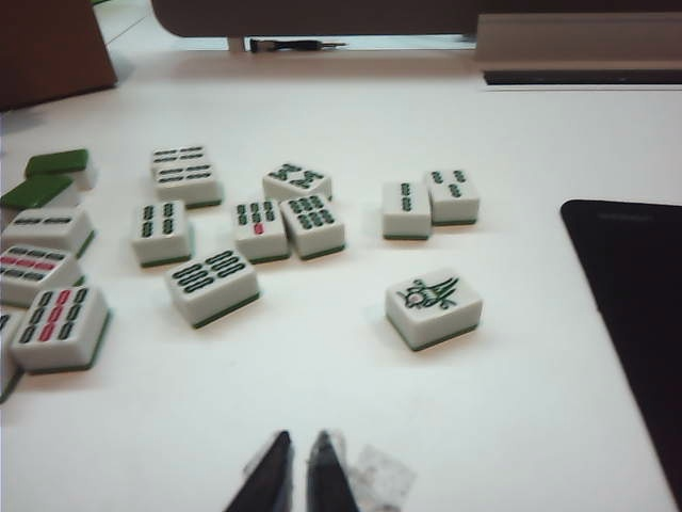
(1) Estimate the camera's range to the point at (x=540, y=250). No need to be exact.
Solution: Approx. 32 cm
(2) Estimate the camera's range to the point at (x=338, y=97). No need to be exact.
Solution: Approx. 54 cm
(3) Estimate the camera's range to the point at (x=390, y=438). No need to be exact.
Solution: Approx. 22 cm
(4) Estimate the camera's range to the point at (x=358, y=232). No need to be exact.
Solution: Approx. 34 cm
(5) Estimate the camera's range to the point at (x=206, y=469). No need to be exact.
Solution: Approx. 21 cm
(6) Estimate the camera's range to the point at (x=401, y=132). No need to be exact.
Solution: Approx. 47 cm
